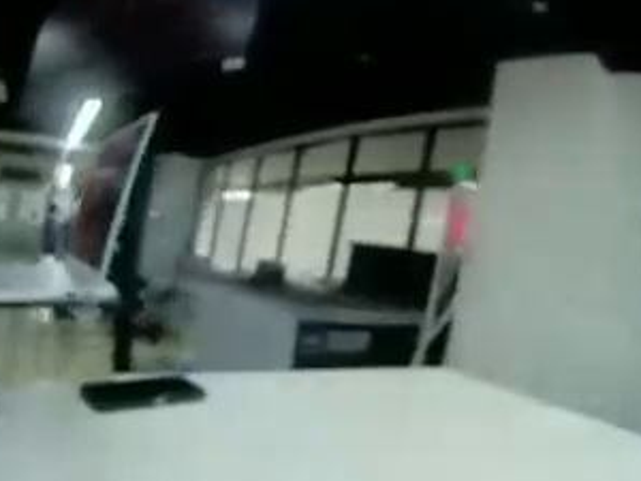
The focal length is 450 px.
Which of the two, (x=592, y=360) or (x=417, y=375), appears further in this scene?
(x=592, y=360)

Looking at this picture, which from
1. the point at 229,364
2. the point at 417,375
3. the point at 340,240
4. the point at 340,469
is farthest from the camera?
the point at 340,240

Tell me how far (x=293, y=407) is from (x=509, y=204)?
3263 mm

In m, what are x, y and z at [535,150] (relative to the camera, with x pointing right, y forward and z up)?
(1.706, 3.381, 0.805)

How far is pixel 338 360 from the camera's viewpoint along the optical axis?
2.565m

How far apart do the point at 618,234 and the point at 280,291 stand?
2428mm

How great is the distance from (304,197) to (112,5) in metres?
4.744

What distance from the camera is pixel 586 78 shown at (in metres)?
3.140

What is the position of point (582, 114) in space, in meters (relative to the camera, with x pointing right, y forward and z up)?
(2.027, 3.133, 1.125)

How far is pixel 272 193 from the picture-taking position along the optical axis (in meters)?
5.762

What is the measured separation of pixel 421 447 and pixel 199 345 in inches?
101.23

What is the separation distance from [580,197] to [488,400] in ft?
9.194

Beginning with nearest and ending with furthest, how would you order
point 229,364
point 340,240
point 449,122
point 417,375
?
point 417,375
point 229,364
point 449,122
point 340,240

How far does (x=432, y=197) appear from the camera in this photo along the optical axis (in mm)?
4260

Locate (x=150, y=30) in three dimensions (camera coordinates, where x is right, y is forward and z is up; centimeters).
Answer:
(-27.1, 63.3, 34.4)

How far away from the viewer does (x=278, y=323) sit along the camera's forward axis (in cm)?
239.1

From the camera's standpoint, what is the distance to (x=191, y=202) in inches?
225.15

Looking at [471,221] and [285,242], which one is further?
[285,242]

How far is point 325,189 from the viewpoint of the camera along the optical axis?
17.118 feet

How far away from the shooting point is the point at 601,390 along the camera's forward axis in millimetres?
2632

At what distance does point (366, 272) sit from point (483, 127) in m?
1.788

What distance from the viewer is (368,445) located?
0.523 m

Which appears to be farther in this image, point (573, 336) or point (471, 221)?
point (471, 221)
